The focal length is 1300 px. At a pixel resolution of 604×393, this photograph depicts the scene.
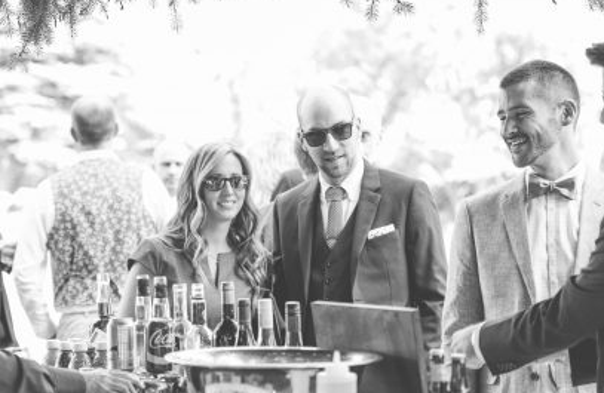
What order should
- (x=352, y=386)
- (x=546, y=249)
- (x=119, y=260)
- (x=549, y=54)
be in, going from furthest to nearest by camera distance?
(x=549, y=54) > (x=119, y=260) > (x=546, y=249) > (x=352, y=386)

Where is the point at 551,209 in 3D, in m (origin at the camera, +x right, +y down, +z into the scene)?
(0.76, 0.04, 3.96)

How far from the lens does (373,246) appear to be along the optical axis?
4.67m

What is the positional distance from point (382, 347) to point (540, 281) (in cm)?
94

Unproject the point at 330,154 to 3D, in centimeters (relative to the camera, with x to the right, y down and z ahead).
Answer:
(10, -15, 472)

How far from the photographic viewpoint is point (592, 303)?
2.94 meters

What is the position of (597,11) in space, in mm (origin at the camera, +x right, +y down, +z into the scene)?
(951, -598, 4159)

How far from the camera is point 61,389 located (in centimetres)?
347

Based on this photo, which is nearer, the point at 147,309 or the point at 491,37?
the point at 147,309

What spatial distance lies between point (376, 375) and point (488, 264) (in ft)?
3.16

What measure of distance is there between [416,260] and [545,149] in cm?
88

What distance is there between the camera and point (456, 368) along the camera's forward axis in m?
2.89

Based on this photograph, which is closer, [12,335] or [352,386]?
[352,386]

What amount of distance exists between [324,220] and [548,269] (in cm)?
111

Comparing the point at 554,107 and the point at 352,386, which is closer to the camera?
the point at 352,386

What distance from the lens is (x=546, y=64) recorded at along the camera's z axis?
3998 millimetres

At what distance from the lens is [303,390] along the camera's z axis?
2994 millimetres

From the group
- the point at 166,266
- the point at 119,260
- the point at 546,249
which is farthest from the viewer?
the point at 119,260

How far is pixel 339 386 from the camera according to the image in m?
2.86

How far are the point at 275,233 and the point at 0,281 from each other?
1.04 m

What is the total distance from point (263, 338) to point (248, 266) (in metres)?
1.11

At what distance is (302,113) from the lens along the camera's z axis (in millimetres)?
4755

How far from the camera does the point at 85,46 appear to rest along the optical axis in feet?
40.4
